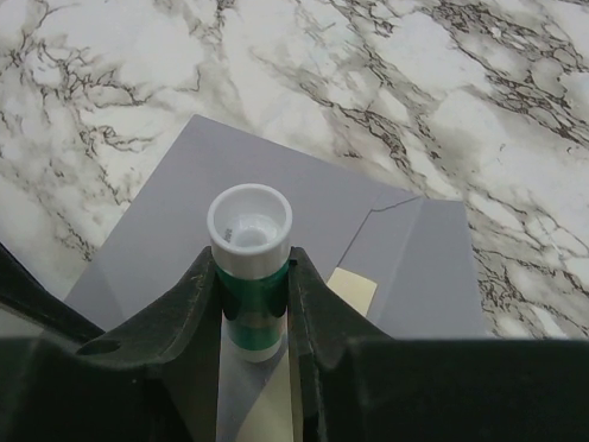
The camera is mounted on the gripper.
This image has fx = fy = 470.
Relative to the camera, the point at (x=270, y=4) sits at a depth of 25.5 centimetres.
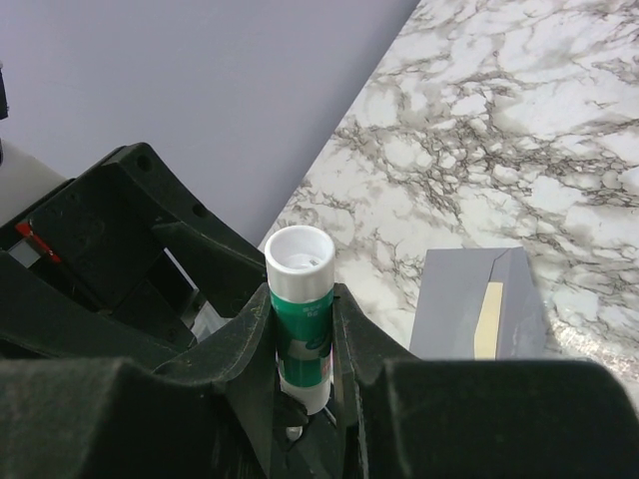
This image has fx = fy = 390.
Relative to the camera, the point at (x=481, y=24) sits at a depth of 64.6 centimetres.
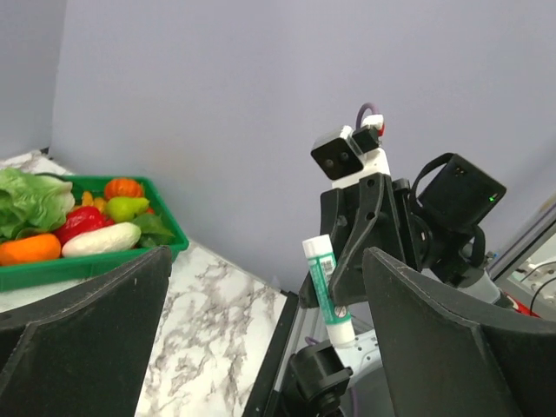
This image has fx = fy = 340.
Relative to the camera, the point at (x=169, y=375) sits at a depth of 53.5 centimetres.
